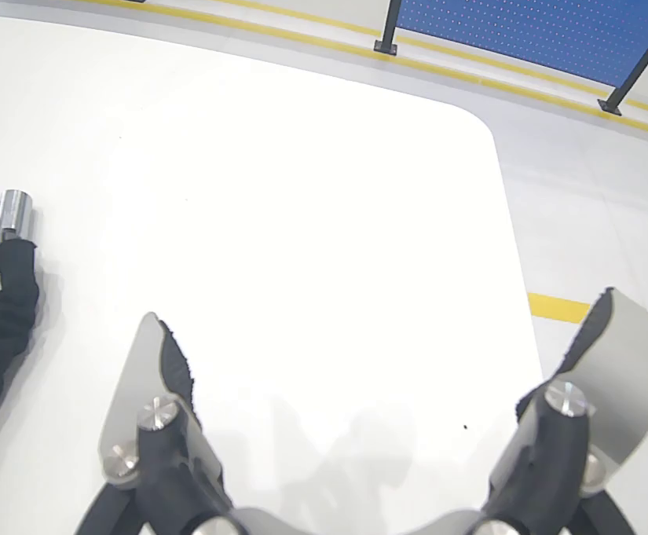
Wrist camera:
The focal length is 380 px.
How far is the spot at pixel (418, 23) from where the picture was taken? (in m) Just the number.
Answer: 2.19
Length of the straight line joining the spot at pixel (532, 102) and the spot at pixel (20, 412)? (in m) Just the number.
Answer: 2.58
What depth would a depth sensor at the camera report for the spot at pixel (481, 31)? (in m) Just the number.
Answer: 2.13
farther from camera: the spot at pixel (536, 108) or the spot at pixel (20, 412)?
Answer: spot at pixel (536, 108)
